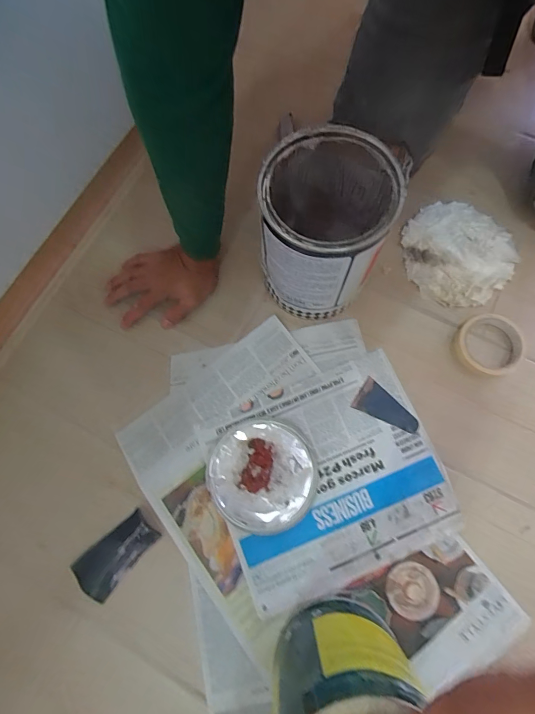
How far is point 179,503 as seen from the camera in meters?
0.51

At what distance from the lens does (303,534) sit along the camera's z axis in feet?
1.61

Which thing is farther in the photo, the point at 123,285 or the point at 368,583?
the point at 123,285

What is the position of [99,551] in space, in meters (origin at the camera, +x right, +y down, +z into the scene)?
(-0.226, 0.262, 0.486)

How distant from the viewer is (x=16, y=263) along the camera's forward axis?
48.8 centimetres

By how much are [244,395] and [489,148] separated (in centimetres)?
62.9

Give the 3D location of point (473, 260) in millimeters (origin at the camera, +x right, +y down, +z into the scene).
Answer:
(323, -151, 566)

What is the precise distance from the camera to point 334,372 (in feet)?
1.78

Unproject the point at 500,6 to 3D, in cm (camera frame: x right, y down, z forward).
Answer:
(25.7, -38.6, 39.9)

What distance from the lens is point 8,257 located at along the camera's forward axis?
1.514 feet

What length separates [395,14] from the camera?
0.43 metres

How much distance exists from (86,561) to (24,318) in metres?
0.38

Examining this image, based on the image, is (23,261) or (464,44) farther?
(23,261)

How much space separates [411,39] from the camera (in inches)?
17.18

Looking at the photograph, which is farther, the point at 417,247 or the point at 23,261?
the point at 417,247

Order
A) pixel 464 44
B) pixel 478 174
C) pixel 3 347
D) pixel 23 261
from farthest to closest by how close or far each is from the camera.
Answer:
pixel 478 174
pixel 3 347
pixel 23 261
pixel 464 44

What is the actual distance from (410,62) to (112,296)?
52.5cm

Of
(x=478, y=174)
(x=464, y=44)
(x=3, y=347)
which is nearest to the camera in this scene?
(x=464, y=44)

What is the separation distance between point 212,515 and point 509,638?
15.81 inches

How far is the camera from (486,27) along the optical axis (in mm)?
414

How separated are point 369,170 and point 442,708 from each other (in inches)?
19.80

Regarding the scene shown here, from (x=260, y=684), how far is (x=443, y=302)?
0.58m

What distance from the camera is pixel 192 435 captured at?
1.747 ft
